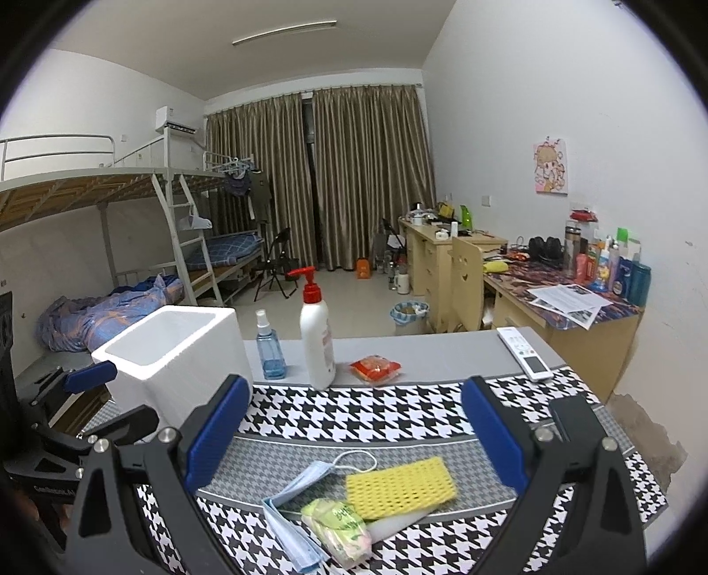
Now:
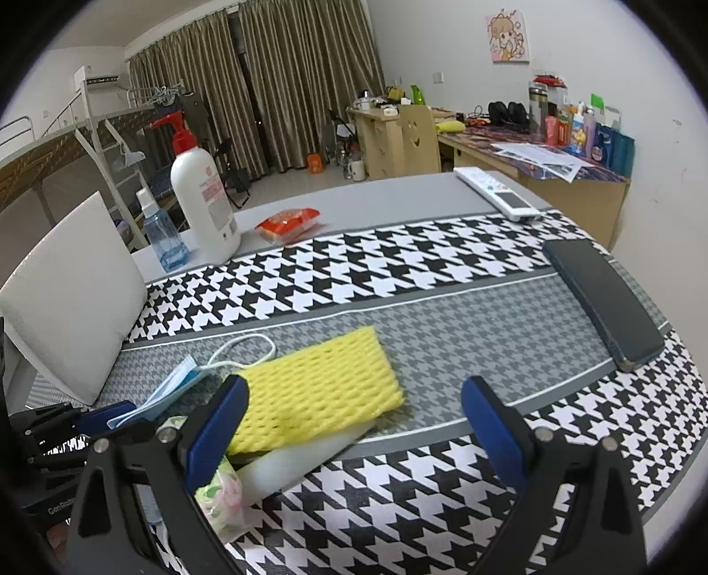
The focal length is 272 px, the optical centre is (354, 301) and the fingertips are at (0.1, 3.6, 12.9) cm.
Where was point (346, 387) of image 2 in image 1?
[429, 488]
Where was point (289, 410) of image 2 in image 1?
[397, 498]
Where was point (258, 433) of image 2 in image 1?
[378, 508]
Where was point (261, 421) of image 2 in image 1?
[380, 502]
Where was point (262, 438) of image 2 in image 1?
[381, 510]
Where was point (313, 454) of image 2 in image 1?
[405, 520]
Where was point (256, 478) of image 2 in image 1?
[375, 531]
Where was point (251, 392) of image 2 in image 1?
[370, 487]
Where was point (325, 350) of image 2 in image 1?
[414, 467]
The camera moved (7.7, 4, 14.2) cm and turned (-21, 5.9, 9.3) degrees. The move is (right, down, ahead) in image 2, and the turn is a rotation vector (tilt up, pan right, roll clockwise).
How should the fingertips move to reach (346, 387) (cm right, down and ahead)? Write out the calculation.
Match in image 1: (429, 488)
Lens distortion: too large to triangulate
Depth by eye ≈ 13.5 cm
Right of the camera = (x - centre x) × depth / focal length = (346 - 354) × 13.5 / 272 = -0.4 cm
Down from the camera = (y - centre y) × depth / focal length = (387 - 301) × 13.5 / 272 = 4.3 cm
Offset = (right, down, depth) - fingertips = (-0.4, 4.3, 13.5) - (0.1, 3.6, 12.9) = (-0.5, 0.7, 0.6) cm
Between the fingers? yes
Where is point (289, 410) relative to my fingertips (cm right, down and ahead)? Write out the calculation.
Match in image 1: (397, 498)
Lens distortion: too large to triangulate
Depth by eye ≈ 13.4 cm
Right of the camera ≈ -3.4 cm
Down from the camera ≈ 5.8 cm
Offset = (right, down, depth) - fingertips = (-3.4, 5.8, 13.4) - (0.1, 3.6, 12.9) = (-3.5, 2.2, 0.5) cm
Between the fingers? no
